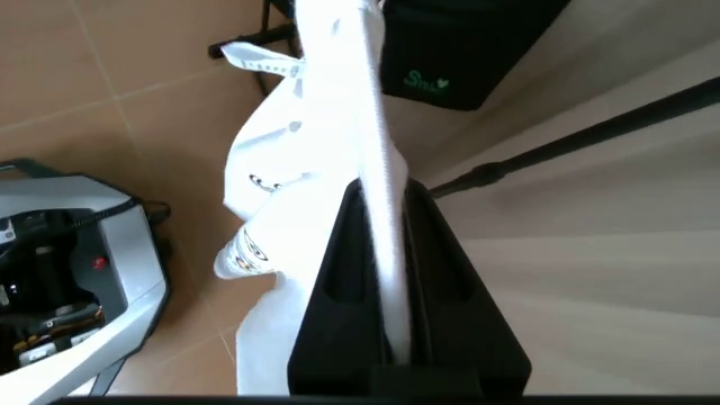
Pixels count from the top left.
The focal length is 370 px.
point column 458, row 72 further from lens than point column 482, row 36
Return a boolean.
true
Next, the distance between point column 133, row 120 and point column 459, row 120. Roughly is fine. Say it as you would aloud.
nine hundred eighty-nine millimetres
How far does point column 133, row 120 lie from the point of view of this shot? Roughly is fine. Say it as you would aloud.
one thousand one hundred ten millimetres
